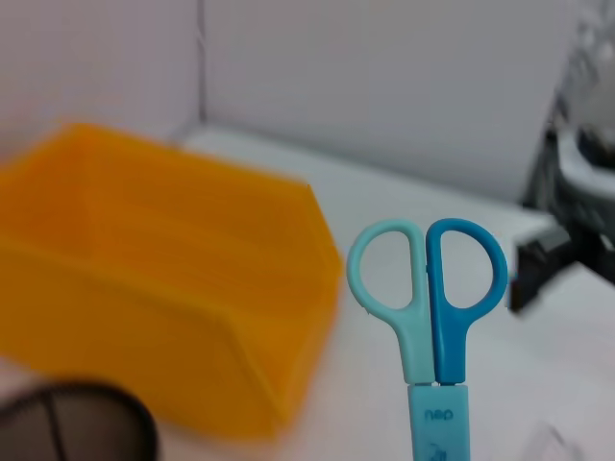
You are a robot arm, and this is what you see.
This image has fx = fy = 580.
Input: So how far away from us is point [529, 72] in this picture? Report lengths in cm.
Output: 61.4 cm
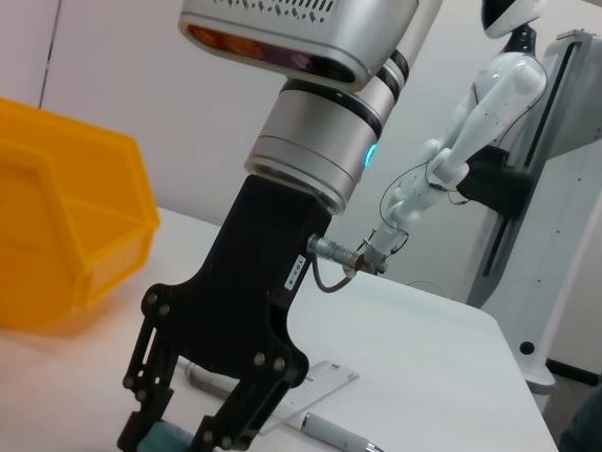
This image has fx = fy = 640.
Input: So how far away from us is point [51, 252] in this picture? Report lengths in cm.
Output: 38.4 cm
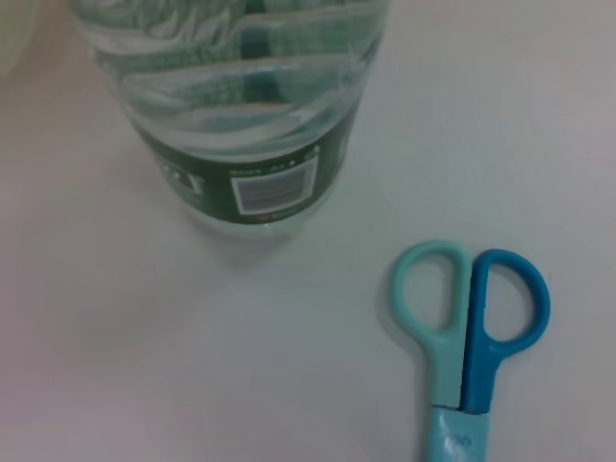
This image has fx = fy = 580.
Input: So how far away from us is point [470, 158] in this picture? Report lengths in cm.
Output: 21.5 cm
